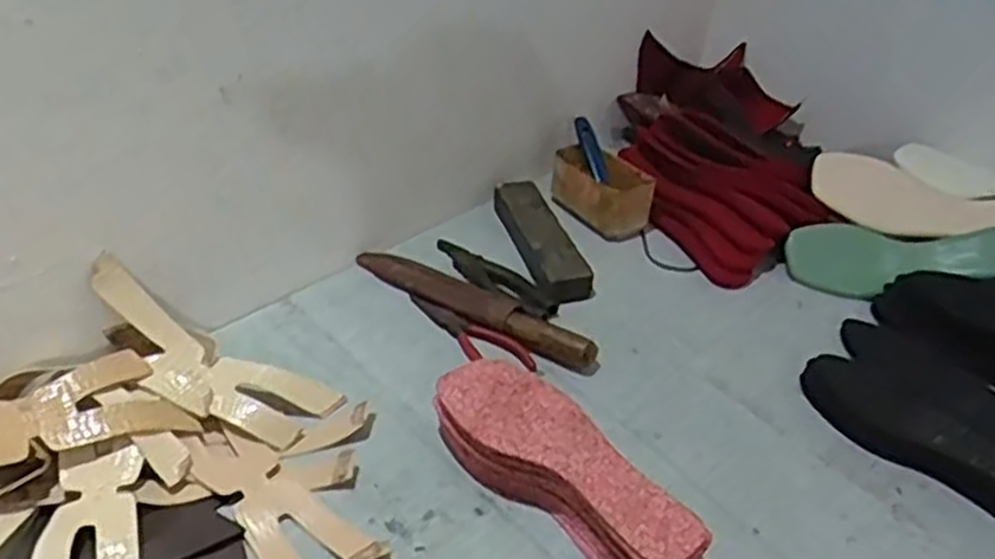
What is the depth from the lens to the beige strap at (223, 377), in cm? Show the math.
Edge pixels: (93, 263), (335, 409)
Physical span across the view ≈ 24.1 cm
Span in pixels = √((335 − 93)² + (409 − 263)²) = 283 px
Focal length ≈ 850 px
Depth = focal length × physical span / span in pixels = 850 × 24.1 / 283 = 72.4 cm
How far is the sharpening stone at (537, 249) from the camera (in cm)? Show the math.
Edge pixels: (501, 184), (580, 300)
Physical span across the view ≈ 15.6 cm
Span in pixels = √((580 − 501)² + (300 − 184)²) = 140 px
Depth = focal length × physical span / span in pixels = 850 × 15.6 / 140 = 94.7 cm
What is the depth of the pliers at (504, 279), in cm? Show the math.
Edge pixels: (437, 248), (558, 310)
Physical span across the view ≈ 14.6 cm
Span in pixels = √((558 − 437)² + (310 − 248)²) = 136 px
Depth = focal length × physical span / span in pixels = 850 × 14.6 / 136 = 91.2 cm
